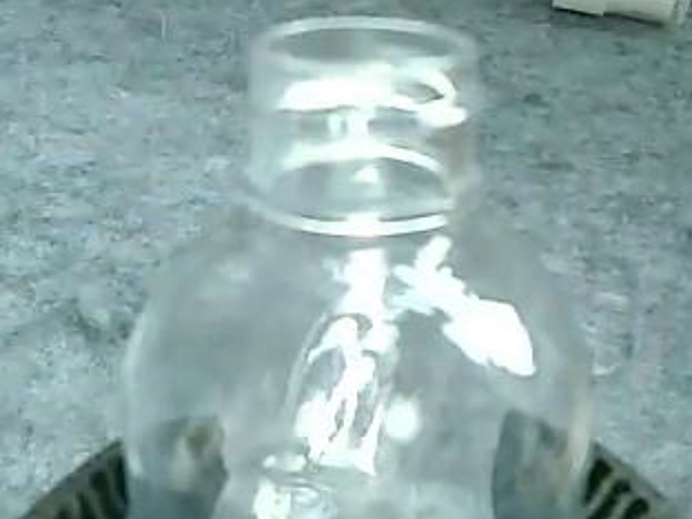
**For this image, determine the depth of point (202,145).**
About 11.0 in.

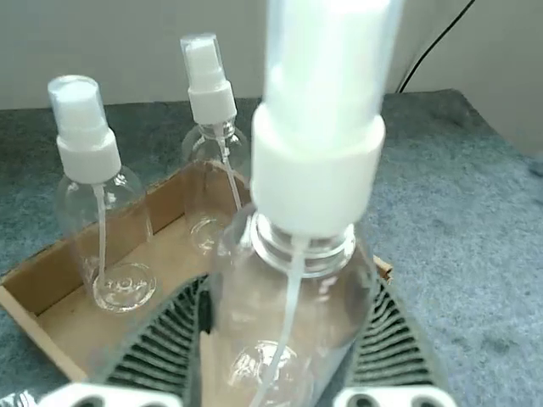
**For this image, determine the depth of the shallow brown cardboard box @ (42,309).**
About 8.7 in.

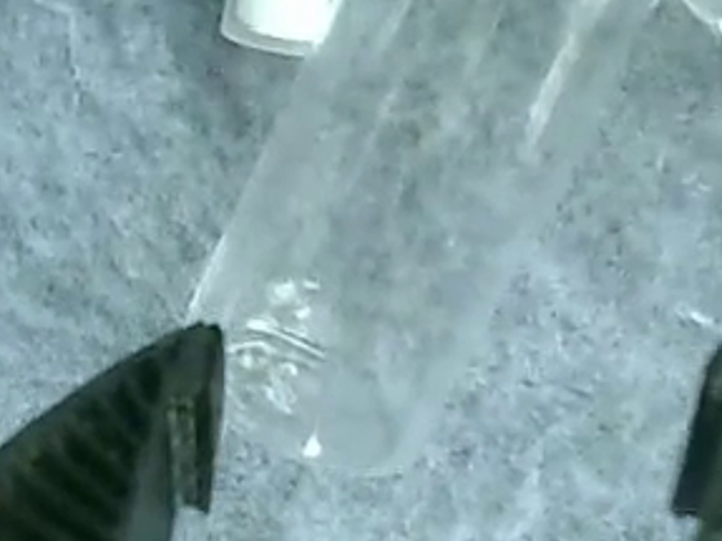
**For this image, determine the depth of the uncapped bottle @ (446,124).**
About 7.5 in.

